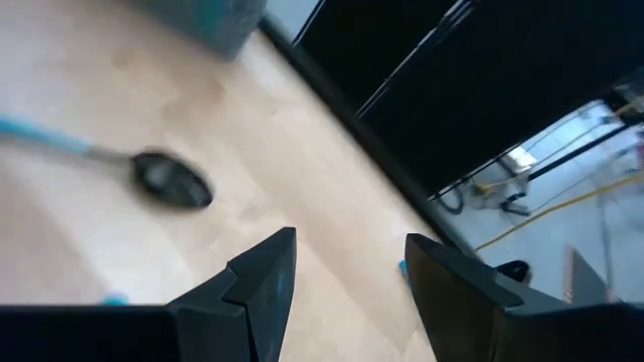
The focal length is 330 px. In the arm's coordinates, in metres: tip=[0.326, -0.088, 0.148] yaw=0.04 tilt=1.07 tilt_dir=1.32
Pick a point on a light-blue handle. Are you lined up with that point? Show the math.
Light-blue handle: pixel (27, 131)
Spot straight below the gripper: (229, 334)
Offset right in the image ≈ -0.161 m
Offset up in the image ≈ 0.107 m
Image right, in the arm's axes = (cos(yaw), sin(yaw)) = (cos(0.04), sin(0.04)) = (0.999, 0.040)
Image up, in the arm's axes = (-sin(yaw), cos(yaw)) = (-0.040, 0.999)
Move = offset right * image right + offset up * image up = -0.161 * (0.999, 0.040) + 0.107 * (-0.040, 0.999) = (-0.165, 0.100) m
New position = tip + move = (0.326, -0.088) + (-0.165, 0.100) = (0.161, 0.012) m
Length of the move = sqrt((-0.165)^2 + 0.100^2) = 0.193 m
Lined up (within 0.02 m)? 0.193 >= 0.02, so no
